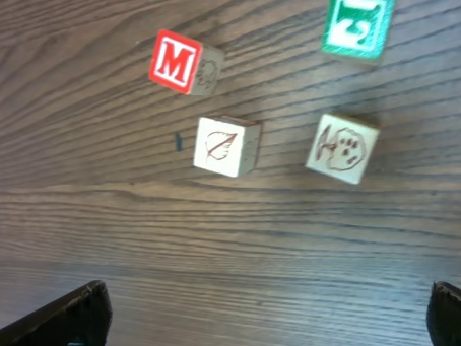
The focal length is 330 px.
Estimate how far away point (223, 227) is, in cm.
24.0
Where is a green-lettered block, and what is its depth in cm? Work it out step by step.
Location: (358, 19)
Opposite edges: (326, 19), (386, 30)
Size in the image = sqrt((386 - 326)^2 + (30 - 19)^2) = 61 px
Real size ≈ 2.9 cm
Depth = focal length * real size / size in the image = 330 * 2.9 / 61 = 15.7 cm
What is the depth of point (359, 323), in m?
0.22
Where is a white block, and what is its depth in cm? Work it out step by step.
Location: (345, 136)
Opposite edges: (332, 175), (352, 119)
Size in the image = sqrt((352 - 332)^2 + (175 - 119)^2) = 59 px
Real size ≈ 3.1 cm
Depth = focal length * real size / size in the image = 330 * 3.1 / 59 = 17.3 cm
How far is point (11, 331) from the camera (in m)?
0.06
